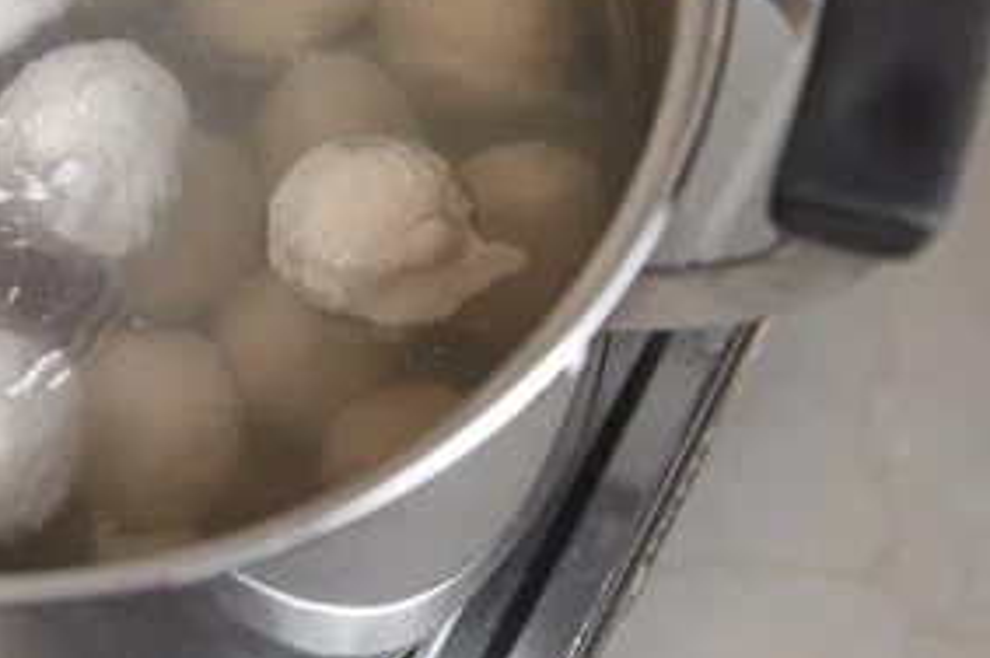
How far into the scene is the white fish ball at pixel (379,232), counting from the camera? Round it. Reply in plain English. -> Seen from the camera, the white fish ball at pixel (379,232) lies at a depth of 64 centimetres.
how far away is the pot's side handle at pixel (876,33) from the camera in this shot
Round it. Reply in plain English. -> Measured from the camera, the pot's side handle at pixel (876,33) is 52 centimetres away.
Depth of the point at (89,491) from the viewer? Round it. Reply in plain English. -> Looking through the camera, the point at (89,491) is about 63 centimetres away.
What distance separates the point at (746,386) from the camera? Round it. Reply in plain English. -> The estimated depth of the point at (746,386) from the camera is 70 centimetres.
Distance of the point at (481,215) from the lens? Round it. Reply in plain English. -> Along the camera's viewing axis, the point at (481,215) is 65 centimetres out.
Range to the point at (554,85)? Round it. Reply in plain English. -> From where the picture was taken, the point at (554,85) is about 66 centimetres away.
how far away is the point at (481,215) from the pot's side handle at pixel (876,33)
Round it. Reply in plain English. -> The distance separating the pot's side handle at pixel (876,33) and the point at (481,215) is roughly 14 centimetres.
